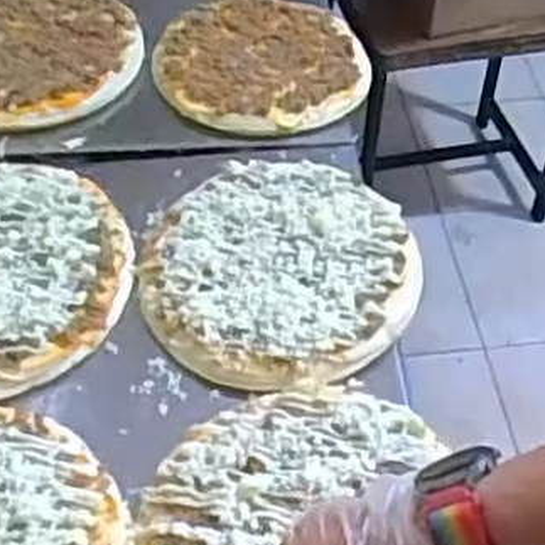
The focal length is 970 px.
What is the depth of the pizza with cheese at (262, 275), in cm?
72.9
